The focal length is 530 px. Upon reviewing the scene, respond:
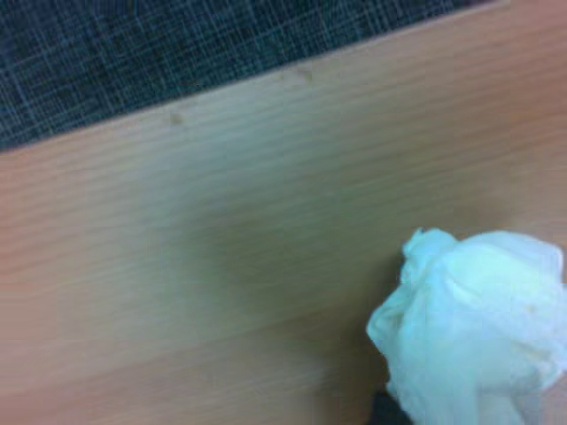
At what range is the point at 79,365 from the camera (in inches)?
5.07

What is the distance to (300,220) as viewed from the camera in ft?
0.404

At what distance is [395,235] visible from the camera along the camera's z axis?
12.4cm

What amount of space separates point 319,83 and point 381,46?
1.6cm

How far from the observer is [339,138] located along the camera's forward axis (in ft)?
0.394

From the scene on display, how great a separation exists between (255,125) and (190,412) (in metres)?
0.071

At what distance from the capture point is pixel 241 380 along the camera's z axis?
13.0 centimetres

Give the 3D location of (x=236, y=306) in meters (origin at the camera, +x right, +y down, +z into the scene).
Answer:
(-0.013, 0.022, 0.126)

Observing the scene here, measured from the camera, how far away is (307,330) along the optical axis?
12.7 centimetres

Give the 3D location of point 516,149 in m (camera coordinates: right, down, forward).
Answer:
(0.051, -0.015, 0.120)

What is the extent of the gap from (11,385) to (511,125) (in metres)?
0.132

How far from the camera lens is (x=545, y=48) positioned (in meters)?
0.117

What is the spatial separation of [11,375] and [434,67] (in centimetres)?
12.2

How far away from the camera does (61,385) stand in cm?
13.0

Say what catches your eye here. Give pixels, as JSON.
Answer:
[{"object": "tissue", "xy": [474, 331]}]
